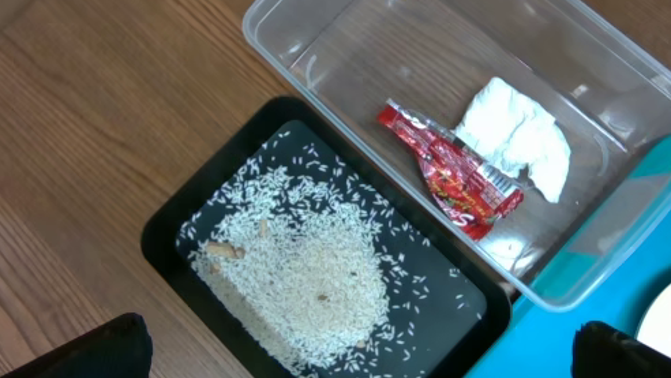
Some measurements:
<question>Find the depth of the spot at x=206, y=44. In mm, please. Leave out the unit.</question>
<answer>451</answer>
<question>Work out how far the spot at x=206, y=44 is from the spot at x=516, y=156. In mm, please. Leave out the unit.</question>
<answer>316</answer>
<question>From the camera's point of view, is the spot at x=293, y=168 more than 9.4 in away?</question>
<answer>yes</answer>
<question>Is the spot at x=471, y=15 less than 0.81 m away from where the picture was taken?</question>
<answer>yes</answer>
